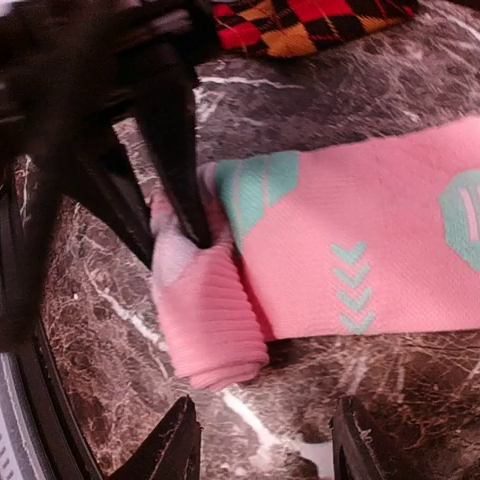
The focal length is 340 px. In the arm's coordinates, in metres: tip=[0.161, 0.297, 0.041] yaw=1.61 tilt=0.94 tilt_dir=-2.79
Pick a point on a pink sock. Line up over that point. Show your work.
Pink sock: pixel (456, 225)
Going straight down, the gripper lands at: (304, 407)
Gap right in the picture ≈ 0.067 m
Gap up in the picture ≈ 0.061 m
Picture right, in the arm's axes = (cos(yaw), sin(yaw)) = (cos(1.61), sin(1.61)) = (-0.039, 0.999)
Picture up, in the arm's axes = (-sin(yaw), cos(yaw)) = (-0.999, -0.039)
Move = gap right × picture right + gap up × picture up = 0.067 × (-0.039, 0.999) + 0.061 × (-0.999, -0.039) = (-0.064, 0.065) m
Target = tip + move = (0.161, 0.297) + (-0.064, 0.065) = (0.097, 0.362) m
Length of the move = √((-0.064)² + 0.065²) = 0.091 m
Lined up already (within 0.02 m)? 0.091 ≥ 0.02, so no
